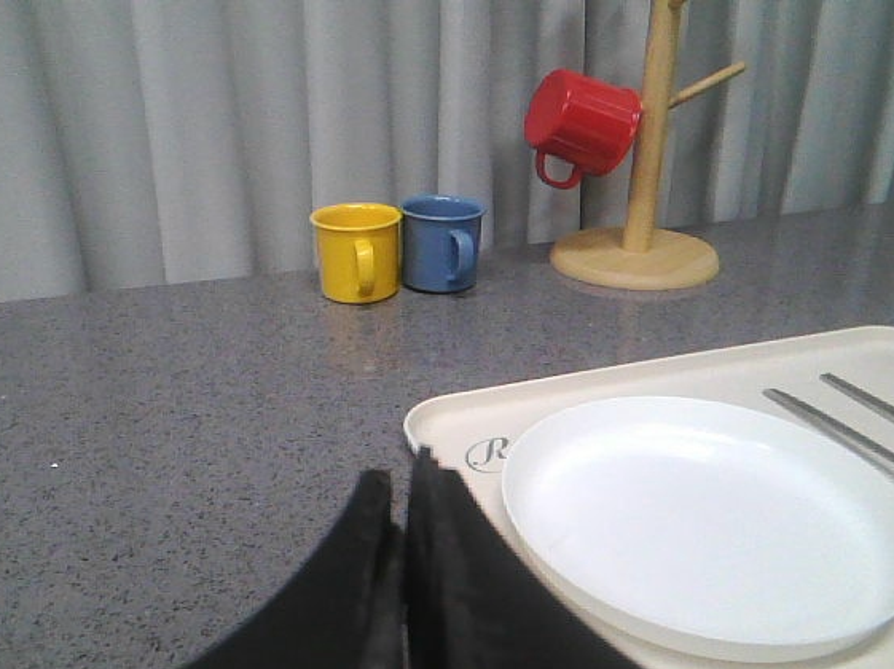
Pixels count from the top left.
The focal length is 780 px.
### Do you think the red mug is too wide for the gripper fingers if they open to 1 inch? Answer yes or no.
yes

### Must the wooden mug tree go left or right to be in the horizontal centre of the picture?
left

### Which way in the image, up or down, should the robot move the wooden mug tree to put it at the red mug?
up

